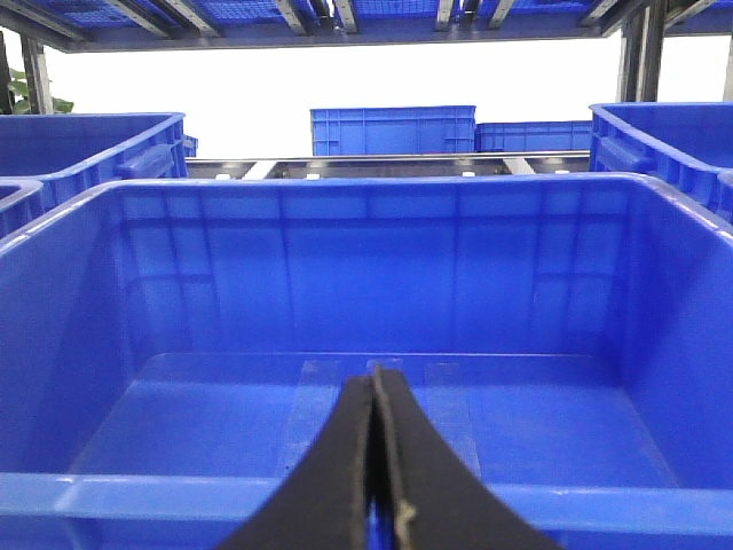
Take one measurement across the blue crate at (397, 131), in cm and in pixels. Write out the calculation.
Physical size ~ 38.7 cm
Opposite edges: (313, 132), (474, 128)
Apparent size = sqrt((474 - 313)**2 + (132 - 128)**2) = 161 px
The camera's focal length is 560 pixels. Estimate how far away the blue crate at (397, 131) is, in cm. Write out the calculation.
Depth = focal length * physical size / apparent size = 560 * 38.7 / 161 = 134.6 cm
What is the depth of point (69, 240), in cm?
38.0
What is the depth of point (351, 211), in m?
0.43
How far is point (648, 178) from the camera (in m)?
0.41
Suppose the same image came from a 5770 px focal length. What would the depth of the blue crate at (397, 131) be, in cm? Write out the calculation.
Depth = focal length * physical size / apparent size = 5770 * 38.7 / 161 = 1387.0 cm
